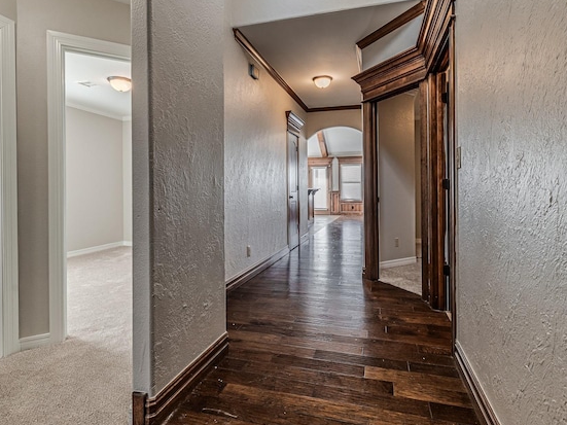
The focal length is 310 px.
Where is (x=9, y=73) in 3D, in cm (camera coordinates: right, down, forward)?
(-164, -84, 188)

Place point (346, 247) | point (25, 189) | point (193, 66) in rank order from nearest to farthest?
point (193, 66), point (25, 189), point (346, 247)

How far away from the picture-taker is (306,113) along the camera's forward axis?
626 centimetres

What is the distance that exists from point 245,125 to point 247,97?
34 centimetres

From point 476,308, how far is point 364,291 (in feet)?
5.64

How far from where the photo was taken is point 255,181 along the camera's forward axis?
12.2 ft

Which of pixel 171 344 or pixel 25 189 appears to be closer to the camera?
pixel 171 344

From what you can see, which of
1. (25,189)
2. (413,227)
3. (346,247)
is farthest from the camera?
(346,247)

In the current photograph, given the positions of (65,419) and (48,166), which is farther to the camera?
(48,166)

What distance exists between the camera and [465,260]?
159cm

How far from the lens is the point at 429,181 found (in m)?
2.69

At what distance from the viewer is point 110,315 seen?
2.63 metres

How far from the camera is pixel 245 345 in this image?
6.73 feet

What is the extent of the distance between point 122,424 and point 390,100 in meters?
4.05

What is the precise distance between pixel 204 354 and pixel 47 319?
117 cm

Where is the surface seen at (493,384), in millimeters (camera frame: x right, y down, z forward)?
(820, 669, 1215)

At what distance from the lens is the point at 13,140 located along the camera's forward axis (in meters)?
1.91

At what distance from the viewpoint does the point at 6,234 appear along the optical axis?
191 cm

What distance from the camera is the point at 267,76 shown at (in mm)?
4045

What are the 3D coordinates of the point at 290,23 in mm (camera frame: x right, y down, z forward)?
(75, -1893, 3025)

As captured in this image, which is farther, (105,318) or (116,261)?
(116,261)

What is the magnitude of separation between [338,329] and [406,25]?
279 centimetres

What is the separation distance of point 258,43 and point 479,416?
3.68 meters
